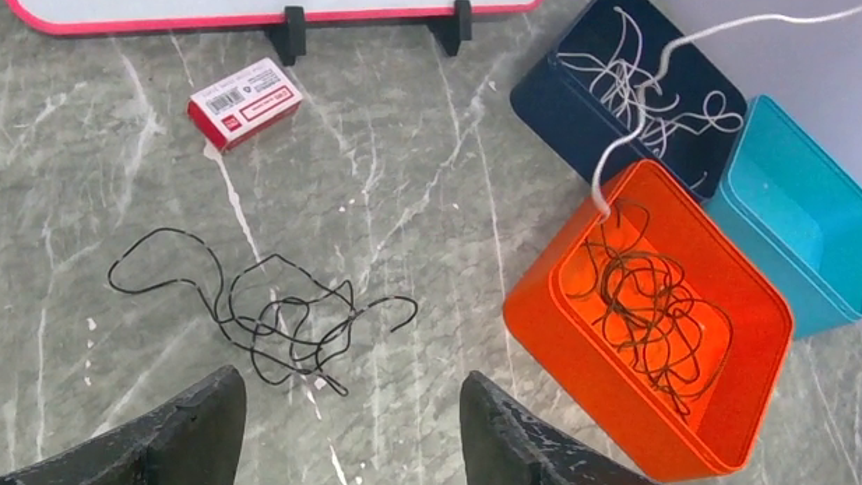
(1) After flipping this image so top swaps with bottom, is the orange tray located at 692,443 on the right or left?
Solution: Right
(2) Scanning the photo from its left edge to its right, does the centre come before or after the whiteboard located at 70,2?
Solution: After
